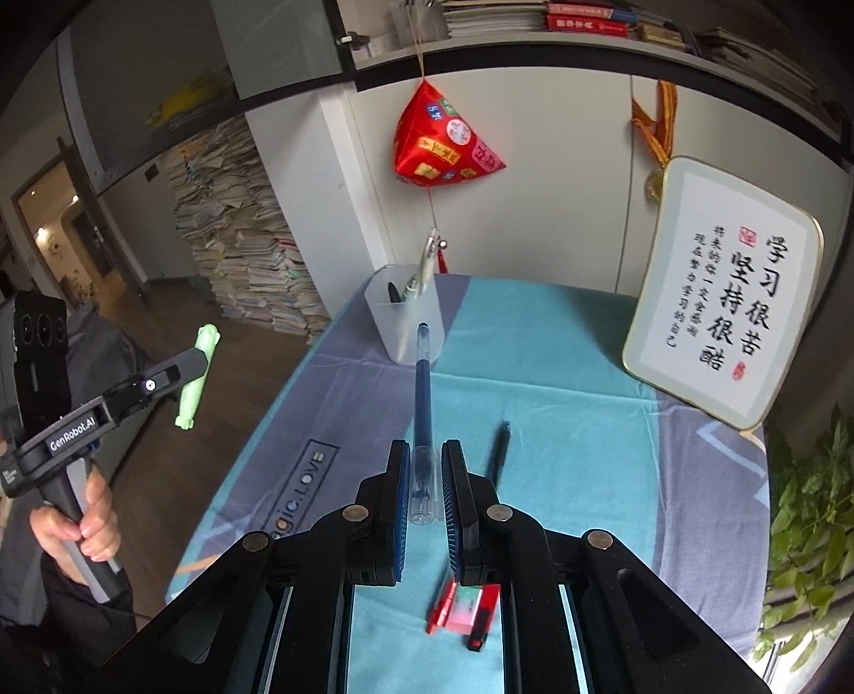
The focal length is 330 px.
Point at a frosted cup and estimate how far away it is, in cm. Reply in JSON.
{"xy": [398, 321], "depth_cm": 32.9}
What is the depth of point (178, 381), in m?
0.152
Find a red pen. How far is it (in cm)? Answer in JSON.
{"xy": [440, 613], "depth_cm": 19.6}
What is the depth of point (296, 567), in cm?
6.2
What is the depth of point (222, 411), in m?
1.133
